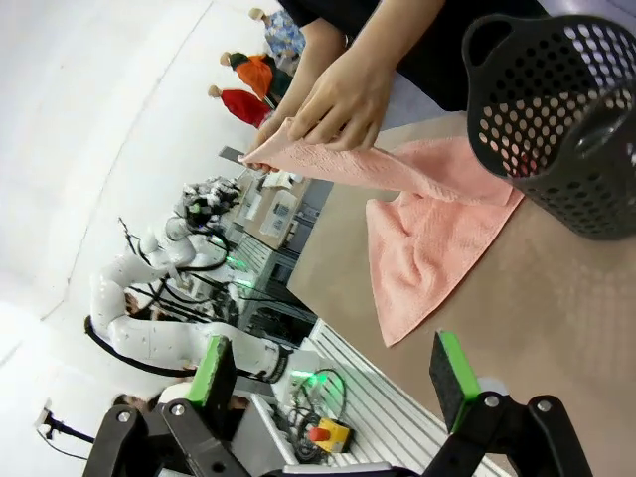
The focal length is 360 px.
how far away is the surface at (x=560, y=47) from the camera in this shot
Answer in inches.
13 inches

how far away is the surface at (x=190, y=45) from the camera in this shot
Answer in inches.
145 inches

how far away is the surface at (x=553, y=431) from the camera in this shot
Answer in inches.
3 inches

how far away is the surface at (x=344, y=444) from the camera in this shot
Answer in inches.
32 inches

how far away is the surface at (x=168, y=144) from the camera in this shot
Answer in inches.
154 inches

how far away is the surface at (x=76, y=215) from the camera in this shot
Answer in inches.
146 inches

